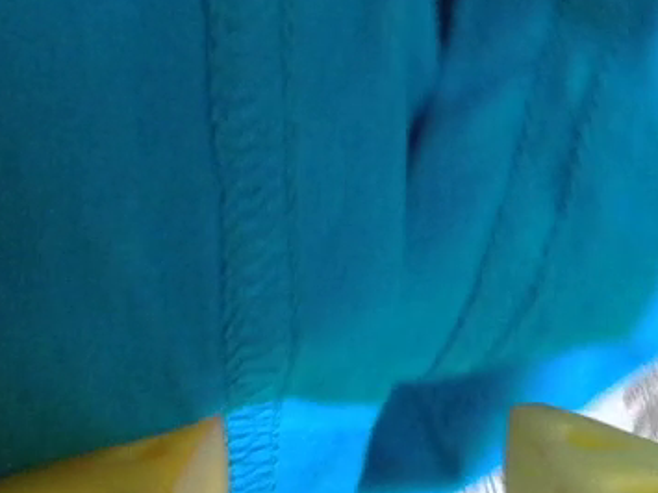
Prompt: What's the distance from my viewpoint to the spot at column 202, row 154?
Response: 0.072 m

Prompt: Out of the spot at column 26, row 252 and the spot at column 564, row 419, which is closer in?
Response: the spot at column 26, row 252

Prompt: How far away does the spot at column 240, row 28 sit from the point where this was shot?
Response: 0.067 m

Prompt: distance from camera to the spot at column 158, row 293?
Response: 0.076 m

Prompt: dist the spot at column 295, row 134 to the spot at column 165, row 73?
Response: 0.016 m

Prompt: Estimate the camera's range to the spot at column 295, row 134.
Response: 0.077 m

